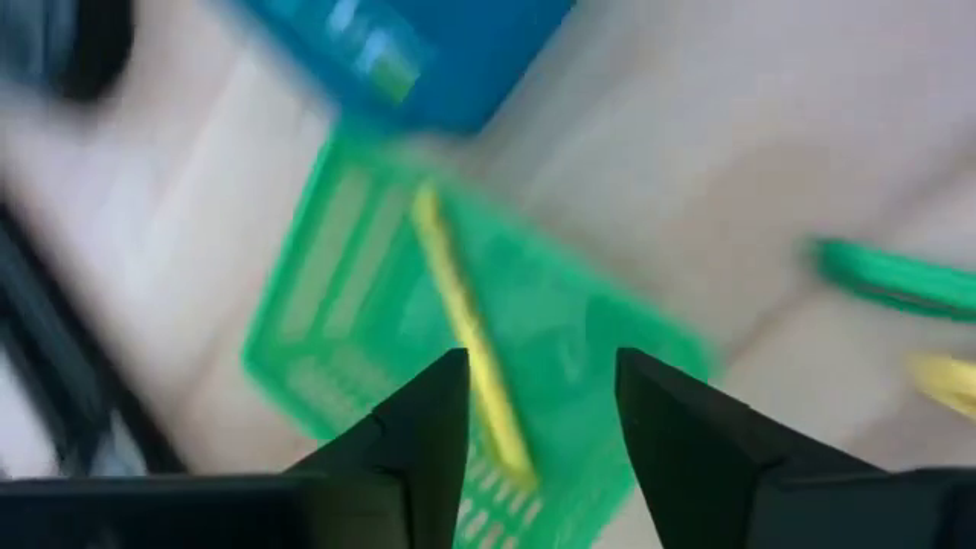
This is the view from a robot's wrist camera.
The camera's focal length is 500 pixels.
- the yellow marker @ (496,412) side-to-side offset from the gripper axis: Left: 0.009m.
- forward reach from fingertips to the yellow marker @ (496,412): 0.089m.
